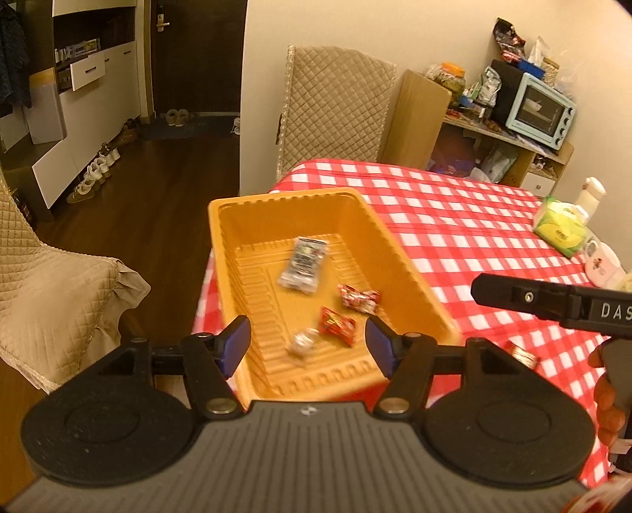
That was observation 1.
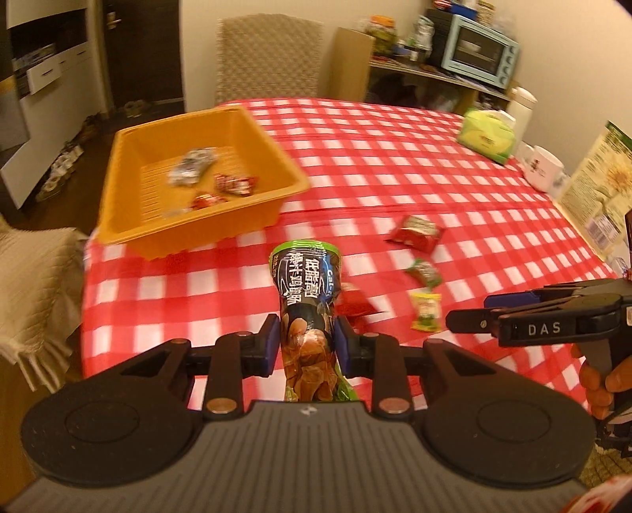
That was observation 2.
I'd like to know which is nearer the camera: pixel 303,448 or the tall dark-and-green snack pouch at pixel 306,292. pixel 303,448
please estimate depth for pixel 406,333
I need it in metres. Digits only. 0.268
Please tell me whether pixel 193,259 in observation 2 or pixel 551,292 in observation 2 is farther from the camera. pixel 193,259 in observation 2
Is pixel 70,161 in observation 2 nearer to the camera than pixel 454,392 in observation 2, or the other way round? pixel 454,392 in observation 2
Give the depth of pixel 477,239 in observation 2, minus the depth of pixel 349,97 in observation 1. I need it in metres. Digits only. -0.685
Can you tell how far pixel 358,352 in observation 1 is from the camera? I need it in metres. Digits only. 0.317
